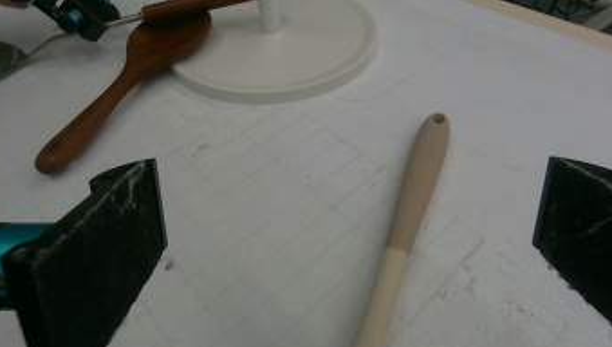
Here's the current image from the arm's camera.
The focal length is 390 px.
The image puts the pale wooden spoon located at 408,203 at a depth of 23.1 centimetres.
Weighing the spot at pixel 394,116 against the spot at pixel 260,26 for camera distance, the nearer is the spot at pixel 394,116.
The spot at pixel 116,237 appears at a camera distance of 7.3 centimetres.
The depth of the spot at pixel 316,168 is 27.3 centimetres.
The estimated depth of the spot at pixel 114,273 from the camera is 7.2 centimetres.
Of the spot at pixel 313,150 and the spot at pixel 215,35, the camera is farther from the spot at pixel 215,35.
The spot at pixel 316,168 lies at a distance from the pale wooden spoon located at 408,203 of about 7.1 centimetres.
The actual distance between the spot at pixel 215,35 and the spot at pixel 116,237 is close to 35.0 centimetres.
